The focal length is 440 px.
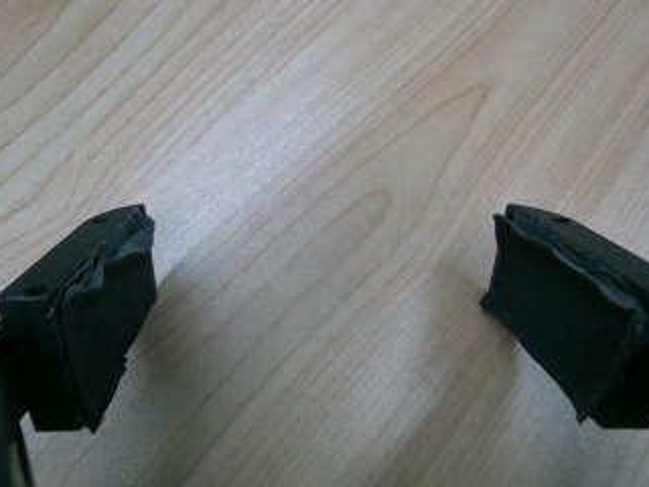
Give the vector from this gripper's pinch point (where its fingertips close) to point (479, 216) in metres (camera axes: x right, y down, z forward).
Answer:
(0.037, -0.009, 0.001)

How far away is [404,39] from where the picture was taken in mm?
138

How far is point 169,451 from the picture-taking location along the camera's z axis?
8.6cm

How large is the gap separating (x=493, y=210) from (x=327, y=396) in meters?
0.062

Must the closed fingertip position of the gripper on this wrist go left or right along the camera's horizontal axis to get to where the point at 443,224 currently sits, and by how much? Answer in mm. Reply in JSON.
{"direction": "right", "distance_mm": 28}

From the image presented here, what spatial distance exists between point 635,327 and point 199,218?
0.088 meters

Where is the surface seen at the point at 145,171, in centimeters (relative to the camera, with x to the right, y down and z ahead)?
(-4.7, -1.9, 11.2)

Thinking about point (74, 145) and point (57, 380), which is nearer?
point (57, 380)

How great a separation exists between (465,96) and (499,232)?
0.058 meters

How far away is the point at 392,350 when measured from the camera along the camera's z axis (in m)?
0.098

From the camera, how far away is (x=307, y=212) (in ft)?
0.362

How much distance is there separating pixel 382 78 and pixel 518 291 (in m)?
0.076

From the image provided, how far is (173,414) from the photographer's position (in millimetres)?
89

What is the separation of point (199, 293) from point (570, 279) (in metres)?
0.073

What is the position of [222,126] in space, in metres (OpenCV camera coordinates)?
(-0.028, -0.032, 0.119)

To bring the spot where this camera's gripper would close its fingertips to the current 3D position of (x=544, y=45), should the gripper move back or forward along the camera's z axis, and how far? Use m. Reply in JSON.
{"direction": "forward", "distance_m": 0.028}

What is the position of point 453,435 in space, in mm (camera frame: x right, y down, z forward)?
(26, 39, 91)

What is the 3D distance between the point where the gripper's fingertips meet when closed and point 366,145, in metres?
0.031

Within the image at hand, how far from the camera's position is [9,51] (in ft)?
0.413

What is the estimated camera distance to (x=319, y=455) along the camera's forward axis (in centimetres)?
8.8

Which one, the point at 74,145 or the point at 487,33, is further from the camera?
the point at 487,33

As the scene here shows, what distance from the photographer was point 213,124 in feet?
0.392

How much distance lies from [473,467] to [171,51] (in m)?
0.134

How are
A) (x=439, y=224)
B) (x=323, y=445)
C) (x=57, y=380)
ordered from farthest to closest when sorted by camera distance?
(x=439, y=224) > (x=323, y=445) > (x=57, y=380)

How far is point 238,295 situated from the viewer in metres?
0.100

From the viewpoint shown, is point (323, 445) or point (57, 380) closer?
point (57, 380)

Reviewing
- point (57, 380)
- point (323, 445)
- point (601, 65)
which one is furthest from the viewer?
point (601, 65)
